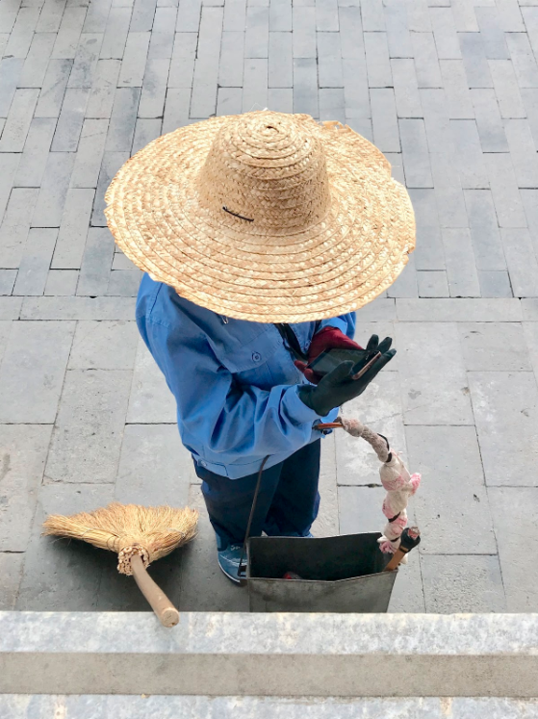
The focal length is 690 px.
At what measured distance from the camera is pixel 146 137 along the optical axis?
17.1 feet

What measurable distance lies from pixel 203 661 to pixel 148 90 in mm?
4761

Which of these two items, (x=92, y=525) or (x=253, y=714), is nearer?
(x=253, y=714)

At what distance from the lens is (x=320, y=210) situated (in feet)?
6.58

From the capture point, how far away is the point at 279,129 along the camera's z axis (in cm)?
192

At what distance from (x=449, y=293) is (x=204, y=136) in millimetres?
2434

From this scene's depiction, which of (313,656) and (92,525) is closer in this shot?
(313,656)

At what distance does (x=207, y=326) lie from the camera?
208cm

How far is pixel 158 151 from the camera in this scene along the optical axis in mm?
2281

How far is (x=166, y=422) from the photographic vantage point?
377cm

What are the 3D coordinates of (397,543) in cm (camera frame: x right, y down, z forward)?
(48, 68, 258)

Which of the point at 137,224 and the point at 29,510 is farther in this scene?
the point at 29,510

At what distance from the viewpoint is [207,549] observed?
3.36m

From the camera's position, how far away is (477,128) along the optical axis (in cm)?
525

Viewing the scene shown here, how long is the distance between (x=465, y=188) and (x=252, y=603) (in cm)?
342

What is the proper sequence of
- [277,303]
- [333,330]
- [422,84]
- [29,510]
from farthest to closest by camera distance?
[422,84] → [29,510] → [333,330] → [277,303]

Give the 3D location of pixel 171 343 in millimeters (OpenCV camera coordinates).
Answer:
(-285, -48, 2039)

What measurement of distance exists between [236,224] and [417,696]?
1.40 m

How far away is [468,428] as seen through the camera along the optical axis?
373cm

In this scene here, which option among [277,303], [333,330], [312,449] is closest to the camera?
[277,303]

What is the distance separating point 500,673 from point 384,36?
5.43 m

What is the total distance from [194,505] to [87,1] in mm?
5101

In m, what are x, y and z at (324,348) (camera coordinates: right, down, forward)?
(0.18, -0.03, 2.24)
